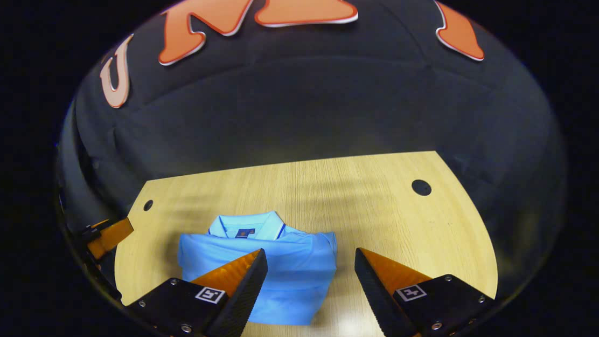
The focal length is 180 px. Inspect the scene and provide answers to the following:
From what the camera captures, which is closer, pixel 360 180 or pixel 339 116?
pixel 339 116

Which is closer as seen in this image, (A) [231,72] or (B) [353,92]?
(A) [231,72]

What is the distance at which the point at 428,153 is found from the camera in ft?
1.406

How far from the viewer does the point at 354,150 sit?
1.393 feet

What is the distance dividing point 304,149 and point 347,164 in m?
0.125

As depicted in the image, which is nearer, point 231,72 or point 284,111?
point 231,72

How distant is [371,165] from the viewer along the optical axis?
1.406ft

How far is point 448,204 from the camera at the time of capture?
0.277m

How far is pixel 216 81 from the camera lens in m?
0.254

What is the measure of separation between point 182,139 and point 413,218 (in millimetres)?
584

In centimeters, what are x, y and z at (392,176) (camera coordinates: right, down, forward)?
(23.2, 1.8, 38.4)

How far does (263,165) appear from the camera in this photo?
19.22 inches

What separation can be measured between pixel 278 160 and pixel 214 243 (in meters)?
0.290

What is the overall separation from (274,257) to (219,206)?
0.704 feet

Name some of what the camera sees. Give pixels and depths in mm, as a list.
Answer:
- table (381, 218): 295 mm
- folded shirt (290, 266): 236 mm

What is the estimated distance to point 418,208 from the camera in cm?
29.2

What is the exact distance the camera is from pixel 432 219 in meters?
0.263

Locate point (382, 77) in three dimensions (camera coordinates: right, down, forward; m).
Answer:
(0.145, -0.188, 0.244)
